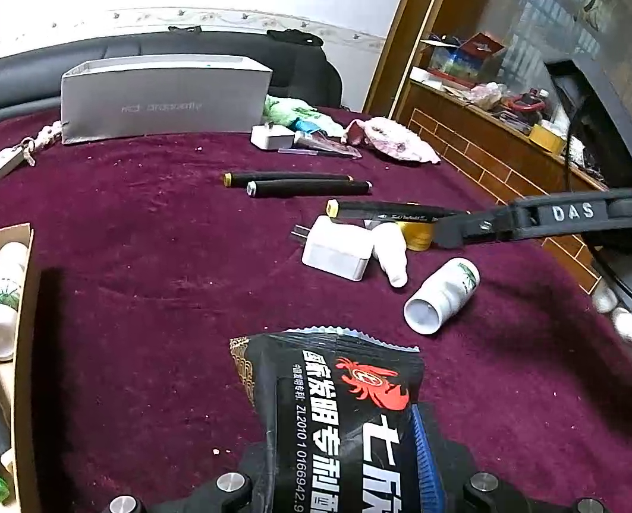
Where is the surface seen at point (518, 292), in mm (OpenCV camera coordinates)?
(205, 31, 330)

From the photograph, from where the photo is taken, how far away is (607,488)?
0.15 metres

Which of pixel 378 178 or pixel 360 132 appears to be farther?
pixel 360 132

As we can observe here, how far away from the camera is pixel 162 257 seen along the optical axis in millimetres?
254

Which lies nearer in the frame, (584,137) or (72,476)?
(72,476)

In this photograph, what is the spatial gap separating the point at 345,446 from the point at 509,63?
1.54 meters

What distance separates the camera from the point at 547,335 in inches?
11.11

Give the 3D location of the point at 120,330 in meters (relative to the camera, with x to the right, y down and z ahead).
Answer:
(-0.118, 0.039, 0.193)

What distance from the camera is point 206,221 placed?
0.999 feet

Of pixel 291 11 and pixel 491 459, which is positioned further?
pixel 291 11

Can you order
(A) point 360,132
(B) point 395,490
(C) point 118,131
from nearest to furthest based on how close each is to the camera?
(B) point 395,490 → (C) point 118,131 → (A) point 360,132

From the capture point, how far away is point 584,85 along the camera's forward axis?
146mm

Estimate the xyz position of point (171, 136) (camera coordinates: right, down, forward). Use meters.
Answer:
(-0.195, -0.168, 0.449)

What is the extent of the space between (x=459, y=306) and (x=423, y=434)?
0.19 meters

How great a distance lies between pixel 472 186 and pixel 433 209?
0.27 m

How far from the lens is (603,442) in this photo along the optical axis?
0.612ft

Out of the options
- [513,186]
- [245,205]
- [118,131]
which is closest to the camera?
[245,205]

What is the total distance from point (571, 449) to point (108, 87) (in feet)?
1.95

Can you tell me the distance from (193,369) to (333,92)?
1.63 meters

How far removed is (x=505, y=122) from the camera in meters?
0.97

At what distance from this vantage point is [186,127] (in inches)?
18.05

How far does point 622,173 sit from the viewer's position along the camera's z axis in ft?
0.45

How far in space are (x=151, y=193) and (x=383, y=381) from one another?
1.000ft
